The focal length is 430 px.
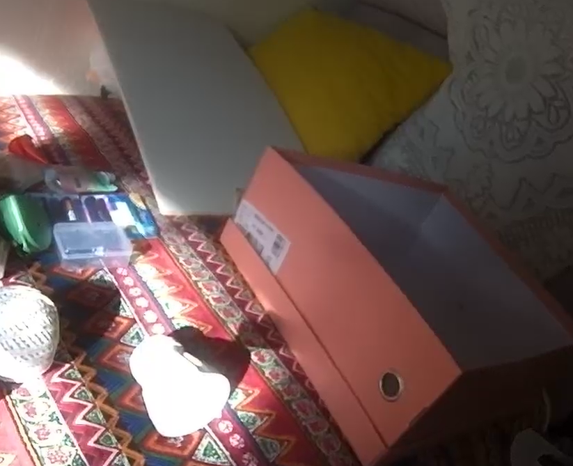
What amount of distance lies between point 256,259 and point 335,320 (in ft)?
0.395

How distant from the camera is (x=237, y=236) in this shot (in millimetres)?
495

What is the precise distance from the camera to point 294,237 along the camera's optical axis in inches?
17.13

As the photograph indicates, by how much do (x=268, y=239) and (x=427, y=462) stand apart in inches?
10.95

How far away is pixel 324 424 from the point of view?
37.3 centimetres

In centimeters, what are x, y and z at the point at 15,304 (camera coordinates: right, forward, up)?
(-18.1, 25.7, -4.3)

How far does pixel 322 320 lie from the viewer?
0.406m

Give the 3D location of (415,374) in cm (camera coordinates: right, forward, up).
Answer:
(10.3, 32.6, -10.5)

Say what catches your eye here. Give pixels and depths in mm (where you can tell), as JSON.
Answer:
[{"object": "clear plastic case", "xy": [92, 239]}, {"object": "white mesh ball", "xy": [17, 332]}, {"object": "empty orange box", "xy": [351, 329], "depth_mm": 380}]

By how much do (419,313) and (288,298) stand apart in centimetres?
14.7

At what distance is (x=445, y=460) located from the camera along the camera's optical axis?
1.268ft

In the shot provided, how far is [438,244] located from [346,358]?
272 millimetres

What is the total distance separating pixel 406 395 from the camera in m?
0.329

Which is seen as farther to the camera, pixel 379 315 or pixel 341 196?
pixel 341 196

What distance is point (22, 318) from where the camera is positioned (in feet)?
0.834

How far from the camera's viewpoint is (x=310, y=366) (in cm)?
40.8

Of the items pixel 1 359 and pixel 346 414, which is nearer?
pixel 1 359

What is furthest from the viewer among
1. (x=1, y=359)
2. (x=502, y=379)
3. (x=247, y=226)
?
(x=247, y=226)
